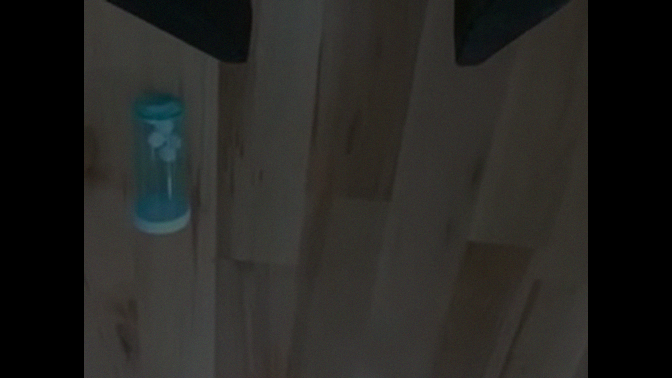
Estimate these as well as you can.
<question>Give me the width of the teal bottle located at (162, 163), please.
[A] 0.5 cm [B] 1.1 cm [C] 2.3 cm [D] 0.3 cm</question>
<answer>[C]</answer>
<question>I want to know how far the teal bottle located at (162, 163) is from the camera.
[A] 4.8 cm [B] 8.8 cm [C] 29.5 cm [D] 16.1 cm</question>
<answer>[C]</answer>
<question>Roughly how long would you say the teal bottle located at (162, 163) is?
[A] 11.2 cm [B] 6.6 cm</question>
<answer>[B]</answer>
